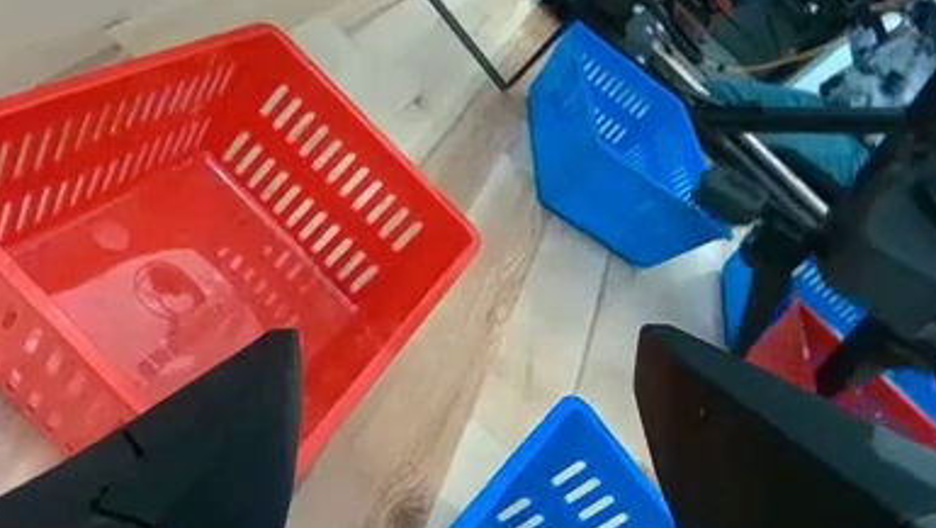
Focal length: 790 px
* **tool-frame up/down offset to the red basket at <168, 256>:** Down: 47 mm.
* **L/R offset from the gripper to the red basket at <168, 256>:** Left: 90 mm.
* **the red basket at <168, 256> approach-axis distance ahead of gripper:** 156 mm.
